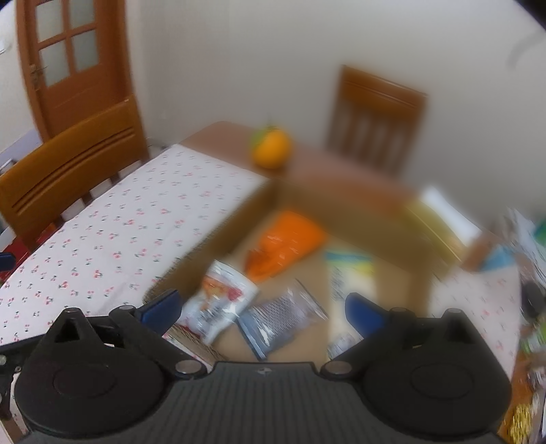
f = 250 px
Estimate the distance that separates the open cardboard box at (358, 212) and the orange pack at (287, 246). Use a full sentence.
The estimated distance from the orange pack at (287, 246) to the open cardboard box at (358, 212) is 10.9 centimetres.
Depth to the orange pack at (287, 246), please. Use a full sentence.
In camera coordinates, the orange pack at (287, 246) has a depth of 32.8 centimetres.
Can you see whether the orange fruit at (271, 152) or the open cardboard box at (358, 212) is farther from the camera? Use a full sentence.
Looking at the orange fruit at (271, 152) and the open cardboard box at (358, 212), the one further back is the orange fruit.
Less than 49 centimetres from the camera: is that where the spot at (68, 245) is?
yes
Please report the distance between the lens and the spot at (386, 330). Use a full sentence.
The z-distance from the camera to the spot at (386, 330) is 7.4 centimetres.
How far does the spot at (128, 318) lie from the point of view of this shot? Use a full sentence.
The distance from the camera to the spot at (128, 318) is 7.8 centimetres.
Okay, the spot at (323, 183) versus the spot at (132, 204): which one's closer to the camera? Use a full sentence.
Of the spot at (323, 183) and the spot at (132, 204), the shallower in depth is the spot at (132, 204).
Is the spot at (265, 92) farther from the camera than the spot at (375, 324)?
yes
